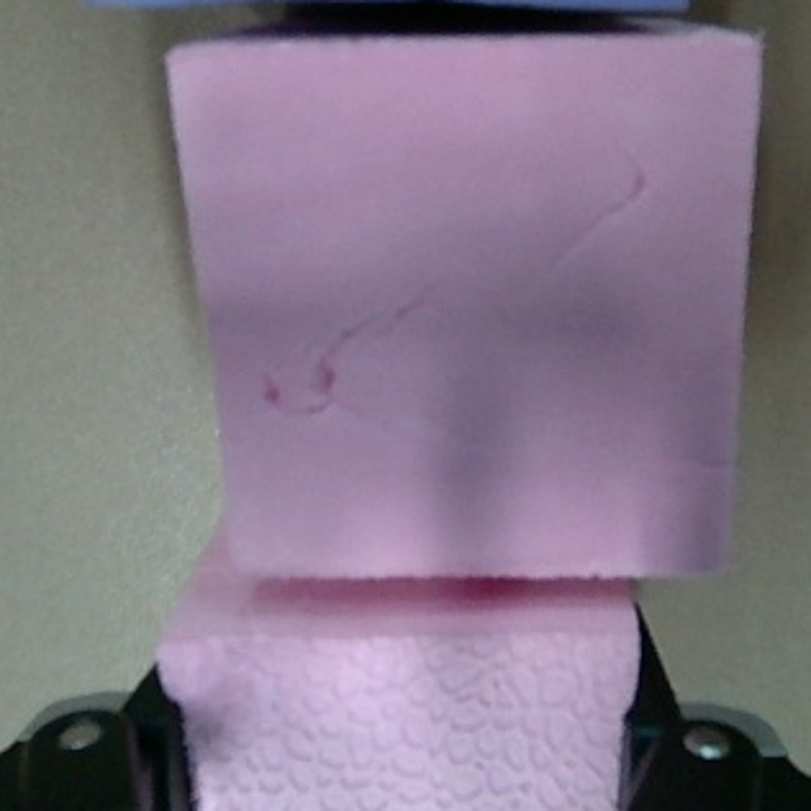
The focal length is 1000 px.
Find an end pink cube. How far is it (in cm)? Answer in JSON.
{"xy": [401, 750], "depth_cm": 12.0}
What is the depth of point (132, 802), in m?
0.10
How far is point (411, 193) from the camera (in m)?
0.10
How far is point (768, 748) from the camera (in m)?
0.12
